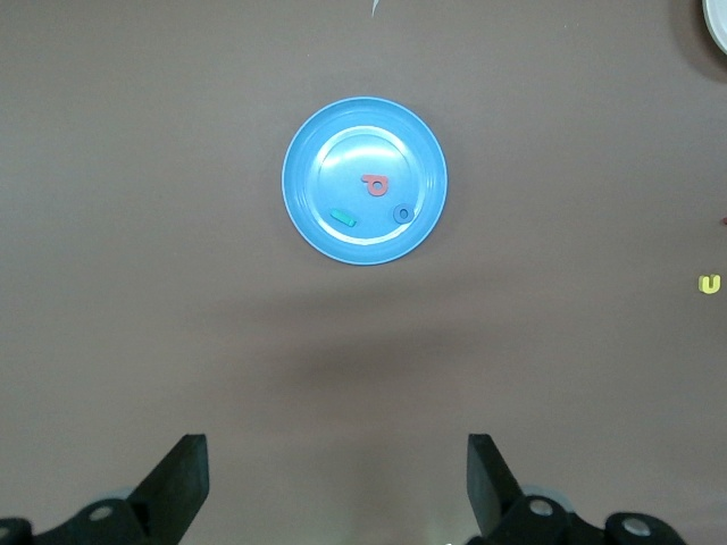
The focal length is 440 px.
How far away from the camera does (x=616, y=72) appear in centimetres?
53.1

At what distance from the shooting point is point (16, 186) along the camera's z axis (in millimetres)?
539

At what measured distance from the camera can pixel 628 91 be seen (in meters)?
0.54

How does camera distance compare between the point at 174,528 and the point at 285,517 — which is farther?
the point at 285,517

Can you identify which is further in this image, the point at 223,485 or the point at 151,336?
the point at 223,485

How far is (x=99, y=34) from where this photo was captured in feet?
1.67

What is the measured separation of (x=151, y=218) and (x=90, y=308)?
14.7cm

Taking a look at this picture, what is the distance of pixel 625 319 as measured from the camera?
590mm

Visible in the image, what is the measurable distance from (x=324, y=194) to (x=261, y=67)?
0.17m

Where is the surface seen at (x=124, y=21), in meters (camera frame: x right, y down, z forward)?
(-0.282, -0.298, 0.507)

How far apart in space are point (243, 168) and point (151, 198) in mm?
122

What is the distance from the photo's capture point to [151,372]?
58.8 centimetres

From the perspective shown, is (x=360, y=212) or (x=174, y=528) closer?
(x=174, y=528)

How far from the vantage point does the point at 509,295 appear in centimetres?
57.9

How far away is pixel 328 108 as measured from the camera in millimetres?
508

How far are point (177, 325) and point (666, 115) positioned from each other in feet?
2.22

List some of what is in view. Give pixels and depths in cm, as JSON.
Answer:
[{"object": "blue plate", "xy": [310, 223], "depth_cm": 54.3}]

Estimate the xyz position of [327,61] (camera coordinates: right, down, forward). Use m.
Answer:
(-0.047, -0.256, 0.521)
